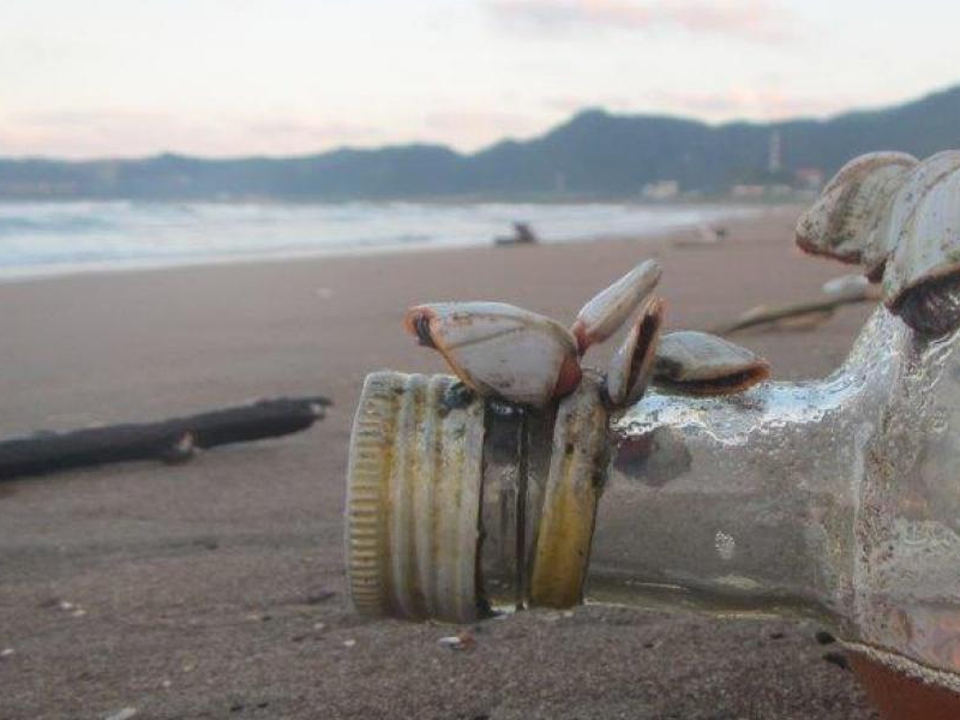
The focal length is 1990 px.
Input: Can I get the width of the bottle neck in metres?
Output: 0.033m
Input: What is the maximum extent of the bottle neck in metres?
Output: 0.052m
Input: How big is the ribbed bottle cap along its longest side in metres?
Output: 0.031m
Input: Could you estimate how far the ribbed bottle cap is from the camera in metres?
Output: 0.248m
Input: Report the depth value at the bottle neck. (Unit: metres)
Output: 0.249m
